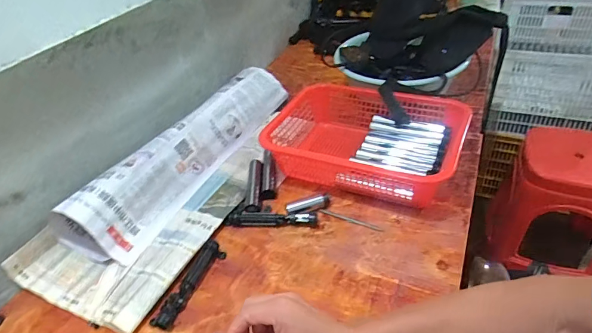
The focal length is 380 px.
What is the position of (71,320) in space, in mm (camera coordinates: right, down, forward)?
(-313, 214, 538)

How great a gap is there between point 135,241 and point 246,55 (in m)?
0.585

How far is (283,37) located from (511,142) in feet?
2.765

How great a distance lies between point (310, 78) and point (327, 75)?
0.048 m

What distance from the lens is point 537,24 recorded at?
143.2 centimetres

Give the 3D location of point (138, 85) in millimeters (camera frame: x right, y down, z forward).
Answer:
(-299, -153, 737)

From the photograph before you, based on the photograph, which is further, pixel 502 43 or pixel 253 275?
pixel 502 43

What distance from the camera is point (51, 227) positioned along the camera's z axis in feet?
2.003

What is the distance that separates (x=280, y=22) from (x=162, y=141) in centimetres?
66.4

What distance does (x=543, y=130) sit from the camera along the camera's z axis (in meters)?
1.125

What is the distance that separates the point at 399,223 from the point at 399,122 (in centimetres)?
21.9

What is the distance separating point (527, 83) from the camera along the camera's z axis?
3.862 ft

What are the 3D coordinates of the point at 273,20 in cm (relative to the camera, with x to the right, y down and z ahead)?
(-6.8, -43.6, 115.6)

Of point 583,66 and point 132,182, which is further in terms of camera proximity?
point 583,66

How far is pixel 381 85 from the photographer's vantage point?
782mm

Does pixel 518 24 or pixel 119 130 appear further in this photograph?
pixel 518 24

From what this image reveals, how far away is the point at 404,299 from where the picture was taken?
0.503 m

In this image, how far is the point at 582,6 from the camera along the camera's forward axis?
4.376 feet

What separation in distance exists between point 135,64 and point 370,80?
1.510ft

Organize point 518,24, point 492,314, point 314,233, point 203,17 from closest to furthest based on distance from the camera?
point 492,314 < point 314,233 < point 203,17 < point 518,24

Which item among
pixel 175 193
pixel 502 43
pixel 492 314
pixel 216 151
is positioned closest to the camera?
pixel 492 314

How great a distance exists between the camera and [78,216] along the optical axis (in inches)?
22.42

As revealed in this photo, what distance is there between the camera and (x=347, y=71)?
2.746 ft
